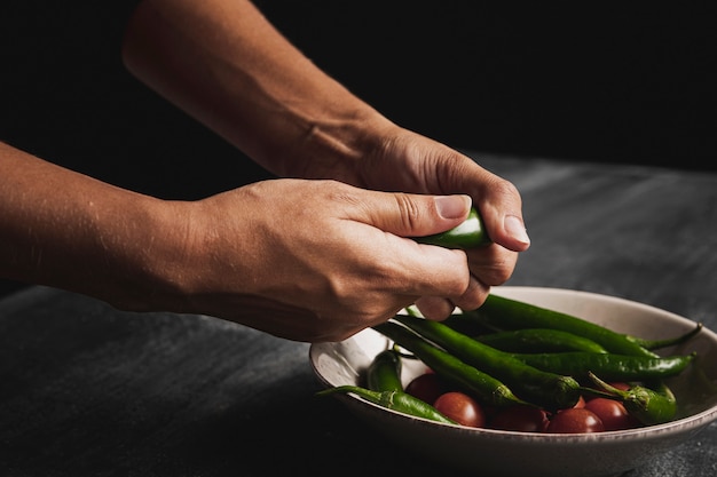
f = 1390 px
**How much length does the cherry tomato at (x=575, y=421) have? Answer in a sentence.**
A ruler laid along the cherry tomato at (x=575, y=421) would read about 2.6 centimeters.

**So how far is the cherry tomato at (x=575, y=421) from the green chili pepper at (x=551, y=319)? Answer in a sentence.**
The cherry tomato at (x=575, y=421) and the green chili pepper at (x=551, y=319) sit about 11.1 centimeters from each other.

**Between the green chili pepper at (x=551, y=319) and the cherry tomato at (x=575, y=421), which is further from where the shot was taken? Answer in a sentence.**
Given the cherry tomato at (x=575, y=421) and the green chili pepper at (x=551, y=319), the farther one from the lens is the green chili pepper.

